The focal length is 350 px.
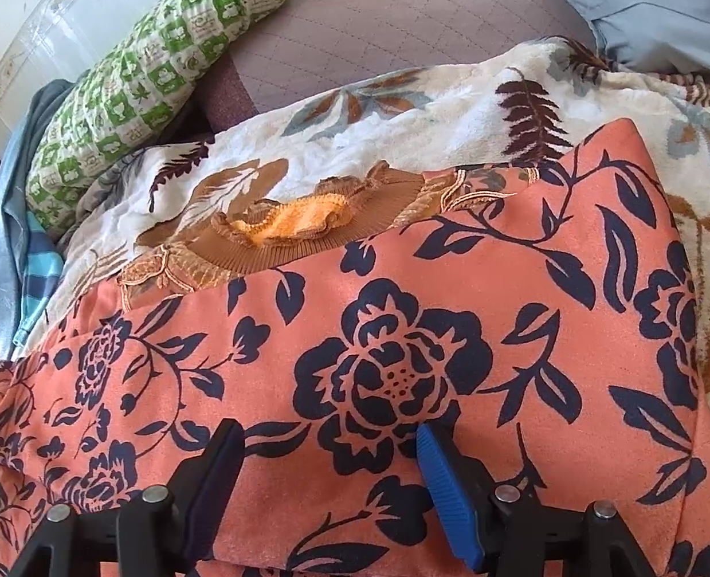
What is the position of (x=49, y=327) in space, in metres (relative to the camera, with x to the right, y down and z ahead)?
(-0.347, 0.032, 0.288)

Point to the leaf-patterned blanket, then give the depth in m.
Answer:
(436, 93), 0.293 m

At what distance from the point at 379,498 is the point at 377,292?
8.4 cm

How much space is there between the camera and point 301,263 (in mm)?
181

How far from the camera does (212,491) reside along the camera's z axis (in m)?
0.078

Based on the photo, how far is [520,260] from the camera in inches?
5.24

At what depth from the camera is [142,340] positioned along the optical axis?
18.0cm

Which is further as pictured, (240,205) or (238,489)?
(240,205)

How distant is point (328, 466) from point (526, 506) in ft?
0.230

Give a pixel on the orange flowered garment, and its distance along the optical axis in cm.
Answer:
(436, 340), 12.9 cm

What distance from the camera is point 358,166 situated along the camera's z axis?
24.4 cm

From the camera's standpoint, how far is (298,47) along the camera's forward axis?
357mm

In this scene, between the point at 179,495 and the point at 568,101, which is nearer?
the point at 179,495

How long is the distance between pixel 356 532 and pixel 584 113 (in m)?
0.323

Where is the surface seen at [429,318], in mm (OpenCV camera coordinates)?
(29, 11, 135)

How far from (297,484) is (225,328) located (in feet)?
0.302

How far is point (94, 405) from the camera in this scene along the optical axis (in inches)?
6.32

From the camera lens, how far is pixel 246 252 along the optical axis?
207 millimetres

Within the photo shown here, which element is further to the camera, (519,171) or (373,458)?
(519,171)
